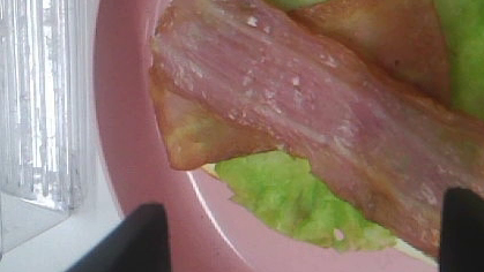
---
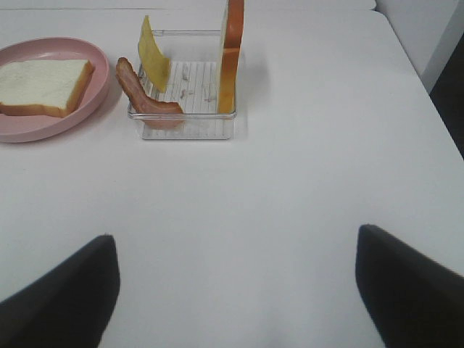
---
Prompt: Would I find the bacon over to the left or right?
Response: Left.

